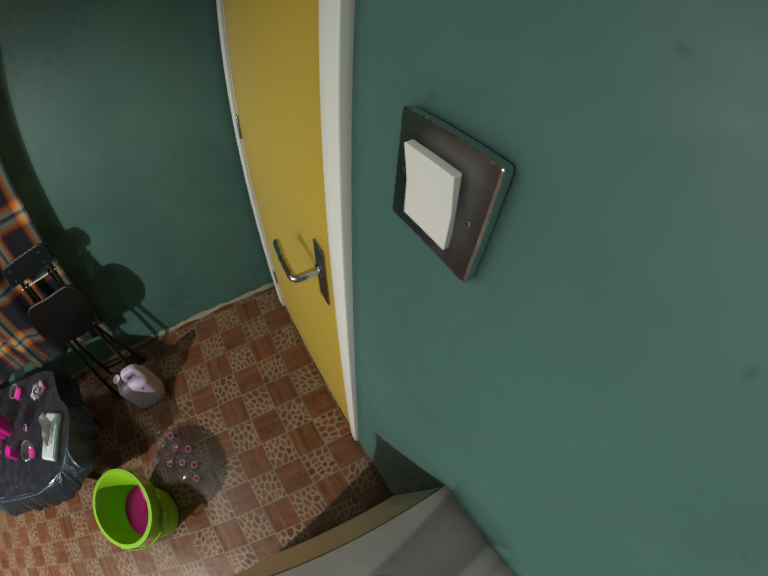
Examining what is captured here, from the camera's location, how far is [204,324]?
160.4 cm

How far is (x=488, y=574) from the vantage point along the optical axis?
341 mm

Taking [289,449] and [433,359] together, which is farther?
[289,449]

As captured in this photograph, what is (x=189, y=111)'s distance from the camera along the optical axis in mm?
892

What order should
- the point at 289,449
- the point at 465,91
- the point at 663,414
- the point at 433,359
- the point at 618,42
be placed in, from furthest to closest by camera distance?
1. the point at 289,449
2. the point at 433,359
3. the point at 465,91
4. the point at 663,414
5. the point at 618,42

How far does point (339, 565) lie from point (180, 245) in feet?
4.67

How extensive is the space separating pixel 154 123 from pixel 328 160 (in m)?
1.06

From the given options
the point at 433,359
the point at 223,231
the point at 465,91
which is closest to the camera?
the point at 465,91

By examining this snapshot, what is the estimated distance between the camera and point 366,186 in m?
0.28

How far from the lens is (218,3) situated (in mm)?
563

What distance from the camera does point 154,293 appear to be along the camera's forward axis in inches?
52.76

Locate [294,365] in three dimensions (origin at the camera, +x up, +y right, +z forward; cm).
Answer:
(-38.8, -44.8, 151.0)

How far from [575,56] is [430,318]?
0.23 meters

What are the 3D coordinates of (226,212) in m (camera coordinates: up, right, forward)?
(0.348, -0.726, 1.308)

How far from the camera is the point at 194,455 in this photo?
1.16 m

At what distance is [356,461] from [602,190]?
1408mm

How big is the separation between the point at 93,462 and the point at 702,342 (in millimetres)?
1594

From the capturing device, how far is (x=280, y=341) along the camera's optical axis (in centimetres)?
158.7

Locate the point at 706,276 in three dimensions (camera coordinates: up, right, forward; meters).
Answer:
(0.004, 0.117, 0.072)

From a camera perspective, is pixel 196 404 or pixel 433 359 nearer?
pixel 433 359

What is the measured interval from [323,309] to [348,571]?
0.54 metres

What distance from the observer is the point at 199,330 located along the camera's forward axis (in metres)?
1.58

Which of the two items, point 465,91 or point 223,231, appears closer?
point 465,91
